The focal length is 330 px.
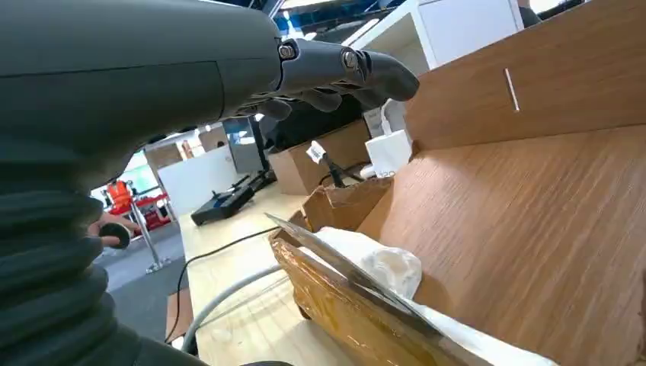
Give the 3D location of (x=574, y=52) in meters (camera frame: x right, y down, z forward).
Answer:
(0.119, -0.064, 0.156)

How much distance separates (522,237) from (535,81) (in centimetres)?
9.0

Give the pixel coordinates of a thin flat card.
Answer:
(353, 277)

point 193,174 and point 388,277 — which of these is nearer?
point 388,277

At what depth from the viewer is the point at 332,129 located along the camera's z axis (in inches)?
31.43

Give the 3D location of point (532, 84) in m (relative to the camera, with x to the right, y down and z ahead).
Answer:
(0.114, -0.056, 0.179)

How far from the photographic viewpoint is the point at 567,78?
16.3 centimetres

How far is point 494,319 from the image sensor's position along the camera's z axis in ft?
0.41

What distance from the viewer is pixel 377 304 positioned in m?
0.12

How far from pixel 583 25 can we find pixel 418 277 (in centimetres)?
14.1

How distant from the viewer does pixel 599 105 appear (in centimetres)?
15.5

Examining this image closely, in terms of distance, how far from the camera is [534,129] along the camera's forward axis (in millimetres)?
189

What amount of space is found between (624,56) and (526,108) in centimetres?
5.1

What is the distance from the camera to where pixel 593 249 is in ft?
0.39

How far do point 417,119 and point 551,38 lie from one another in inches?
4.63

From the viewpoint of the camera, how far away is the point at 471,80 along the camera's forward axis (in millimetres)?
212

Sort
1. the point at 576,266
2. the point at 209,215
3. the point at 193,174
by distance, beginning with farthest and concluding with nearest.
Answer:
the point at 193,174 → the point at 209,215 → the point at 576,266

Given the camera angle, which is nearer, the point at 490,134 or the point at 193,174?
the point at 490,134
